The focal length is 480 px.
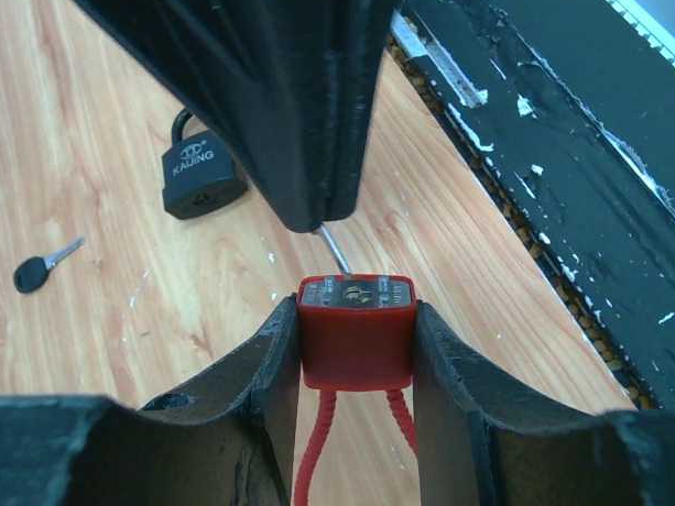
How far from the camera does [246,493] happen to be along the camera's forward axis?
6.8cm

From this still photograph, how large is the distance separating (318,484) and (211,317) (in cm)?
12.5

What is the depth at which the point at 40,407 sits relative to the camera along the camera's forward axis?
35 mm

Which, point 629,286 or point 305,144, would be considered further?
point 629,286

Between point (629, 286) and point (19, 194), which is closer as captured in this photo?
point (629, 286)

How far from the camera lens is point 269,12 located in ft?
0.24

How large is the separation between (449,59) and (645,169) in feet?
0.47

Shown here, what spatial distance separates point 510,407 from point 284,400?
47 mm

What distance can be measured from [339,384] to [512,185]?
0.618ft

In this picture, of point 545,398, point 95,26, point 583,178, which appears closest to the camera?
point 545,398

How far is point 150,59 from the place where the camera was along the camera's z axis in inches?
4.08

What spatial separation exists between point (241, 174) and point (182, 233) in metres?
0.06

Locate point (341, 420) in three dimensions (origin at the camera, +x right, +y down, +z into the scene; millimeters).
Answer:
(3, 95, 269)

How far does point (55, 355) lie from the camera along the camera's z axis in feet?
1.15

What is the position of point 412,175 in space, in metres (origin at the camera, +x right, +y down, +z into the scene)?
(0.047, -0.049, 0.299)

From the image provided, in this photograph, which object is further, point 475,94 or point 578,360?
point 475,94

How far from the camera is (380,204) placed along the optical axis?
0.30m

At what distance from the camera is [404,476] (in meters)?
0.25

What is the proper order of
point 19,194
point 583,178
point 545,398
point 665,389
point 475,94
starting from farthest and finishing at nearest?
1. point 19,194
2. point 475,94
3. point 583,178
4. point 665,389
5. point 545,398

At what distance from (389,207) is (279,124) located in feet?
0.67

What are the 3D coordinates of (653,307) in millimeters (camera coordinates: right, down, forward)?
(161, 28, 231)

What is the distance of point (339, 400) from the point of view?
27.2 cm

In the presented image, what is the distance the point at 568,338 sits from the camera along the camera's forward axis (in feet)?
0.79
